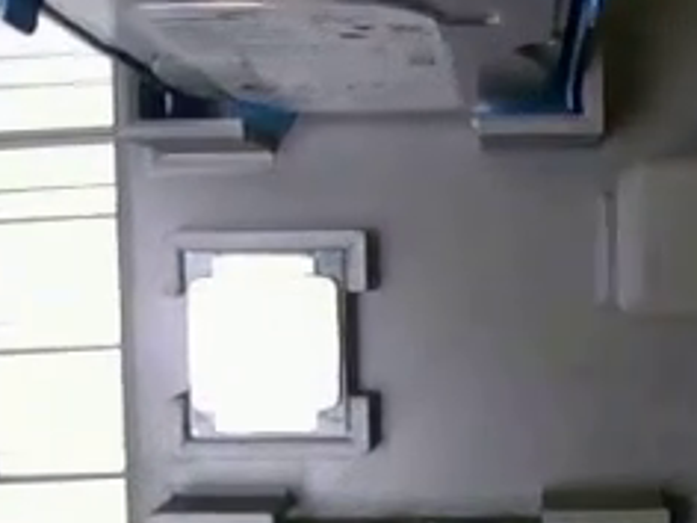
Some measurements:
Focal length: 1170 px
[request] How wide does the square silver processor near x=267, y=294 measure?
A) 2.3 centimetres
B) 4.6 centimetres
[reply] B)
